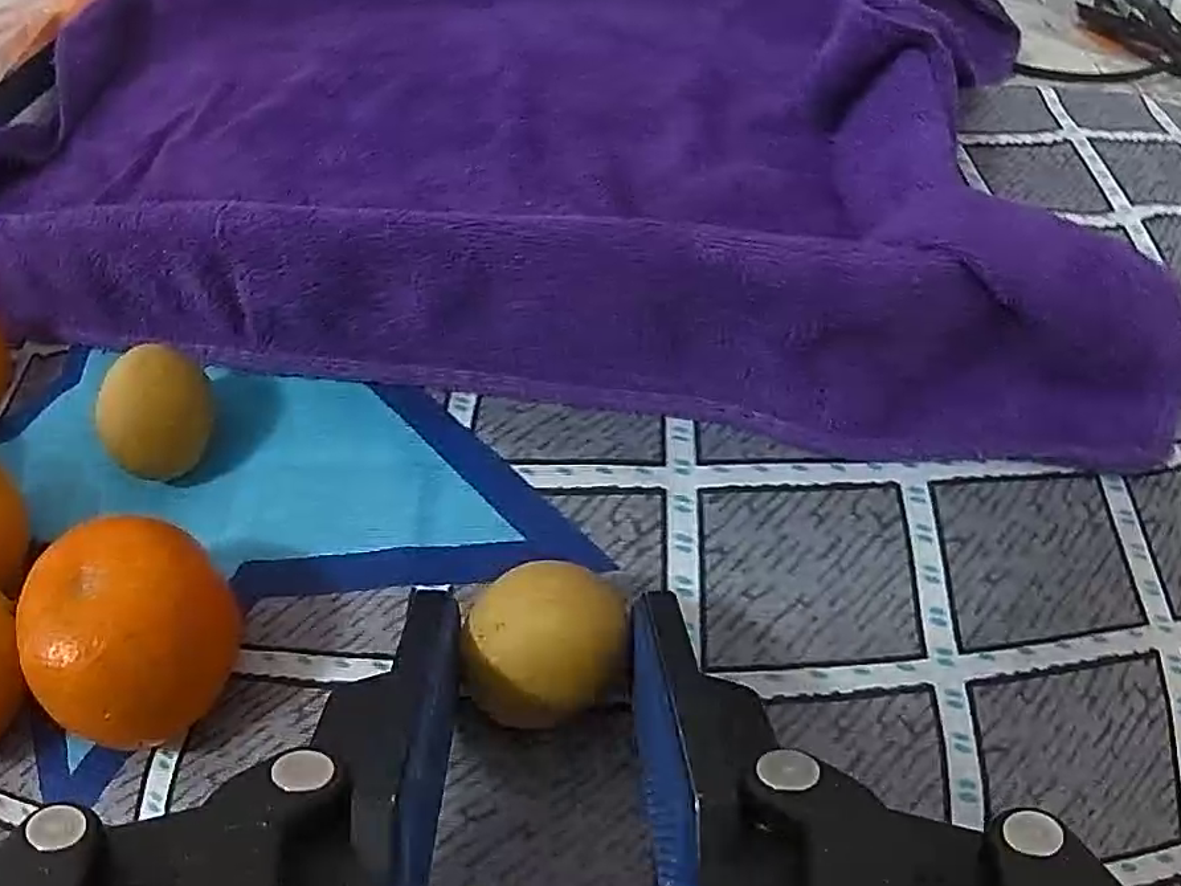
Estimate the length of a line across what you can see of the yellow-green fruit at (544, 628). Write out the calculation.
Actual span ≈ 2.4 cm
Edges: (544, 560), (544, 726)
Span in pixels = 726 - 560 = 166 px
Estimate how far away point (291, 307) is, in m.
0.160
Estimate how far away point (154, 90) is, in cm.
28.4
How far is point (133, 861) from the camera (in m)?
0.063
